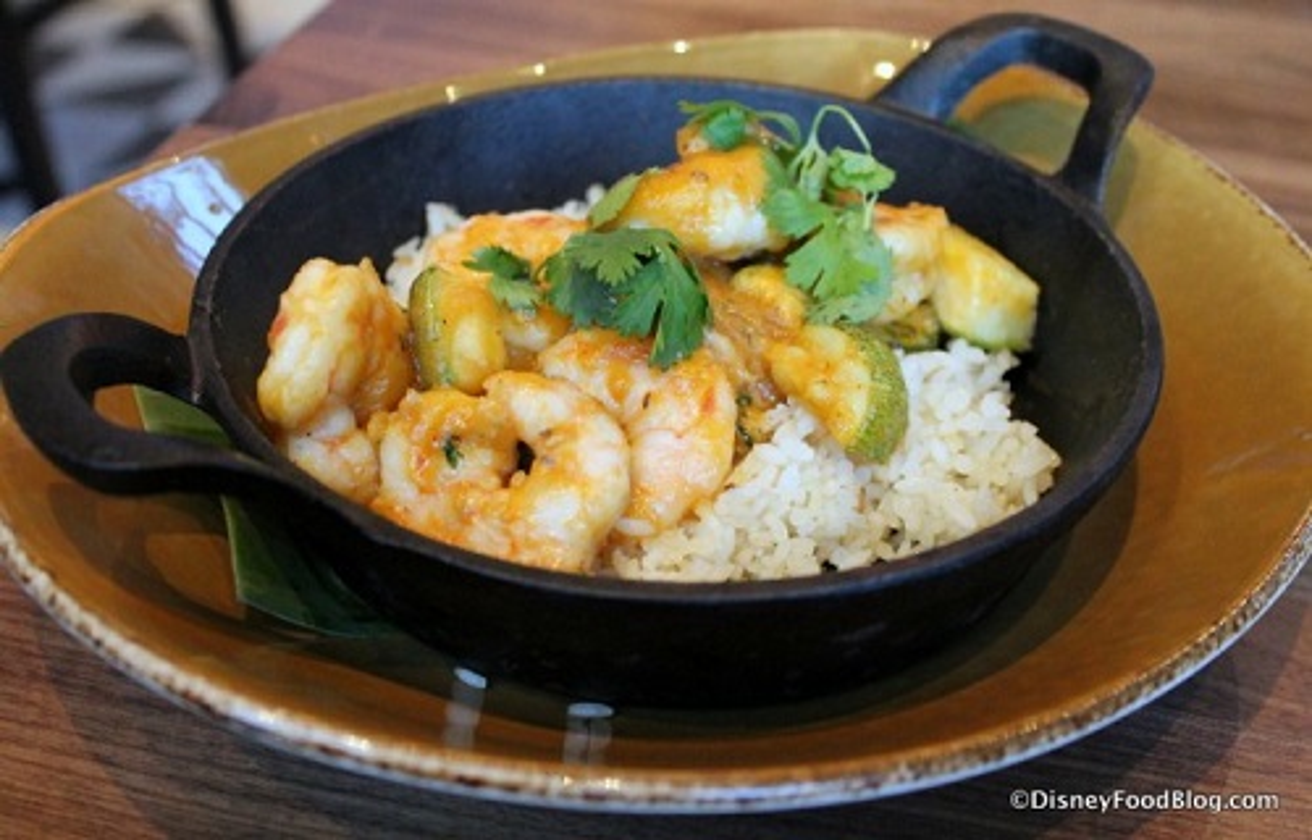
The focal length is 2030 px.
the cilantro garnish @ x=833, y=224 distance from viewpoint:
17.0 inches
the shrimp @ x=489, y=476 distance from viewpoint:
15.3 inches
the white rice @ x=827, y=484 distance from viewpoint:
16.2 inches
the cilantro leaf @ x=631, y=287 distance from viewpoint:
15.8 inches
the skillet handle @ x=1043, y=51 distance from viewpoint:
19.7 inches
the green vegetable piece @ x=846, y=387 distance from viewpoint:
16.1 inches
